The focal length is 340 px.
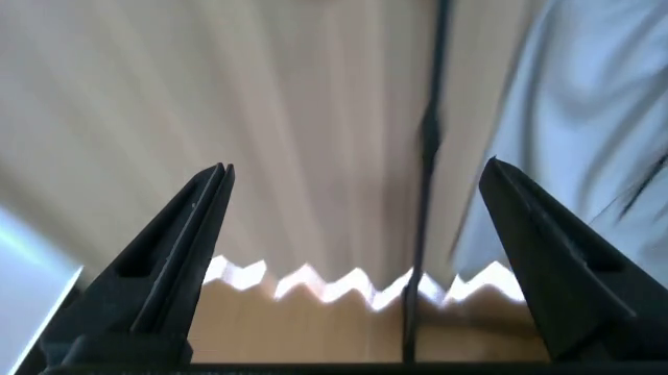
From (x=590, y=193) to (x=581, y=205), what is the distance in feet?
0.092

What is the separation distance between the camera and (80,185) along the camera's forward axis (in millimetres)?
847

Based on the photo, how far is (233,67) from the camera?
0.556 metres

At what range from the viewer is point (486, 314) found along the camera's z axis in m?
1.073

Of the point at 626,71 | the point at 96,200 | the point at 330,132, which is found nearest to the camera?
the point at 626,71

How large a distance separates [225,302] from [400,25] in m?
1.079

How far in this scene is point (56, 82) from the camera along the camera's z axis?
2.032ft

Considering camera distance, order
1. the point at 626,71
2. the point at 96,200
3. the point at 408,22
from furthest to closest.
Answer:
1. the point at 96,200
2. the point at 408,22
3. the point at 626,71

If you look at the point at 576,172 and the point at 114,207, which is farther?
the point at 114,207

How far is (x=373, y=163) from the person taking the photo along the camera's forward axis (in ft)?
2.342

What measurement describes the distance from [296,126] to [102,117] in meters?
0.387

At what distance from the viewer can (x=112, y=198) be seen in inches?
34.58

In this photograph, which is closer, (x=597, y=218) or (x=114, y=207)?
(x=597, y=218)

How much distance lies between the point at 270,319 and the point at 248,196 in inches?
20.91

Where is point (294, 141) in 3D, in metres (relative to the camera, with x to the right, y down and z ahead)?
(-0.075, -0.091, 0.690)

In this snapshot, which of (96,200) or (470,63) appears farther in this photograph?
(96,200)

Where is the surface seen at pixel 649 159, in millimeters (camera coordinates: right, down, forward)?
(399, -32, 425)

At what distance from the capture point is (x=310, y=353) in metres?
1.058

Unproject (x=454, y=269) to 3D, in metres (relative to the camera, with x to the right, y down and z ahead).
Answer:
(0.311, 0.213, 0.864)

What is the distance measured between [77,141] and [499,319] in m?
1.236

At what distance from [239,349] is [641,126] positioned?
1138mm

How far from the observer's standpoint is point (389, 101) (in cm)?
60.3

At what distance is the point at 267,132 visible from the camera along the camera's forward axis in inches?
26.30
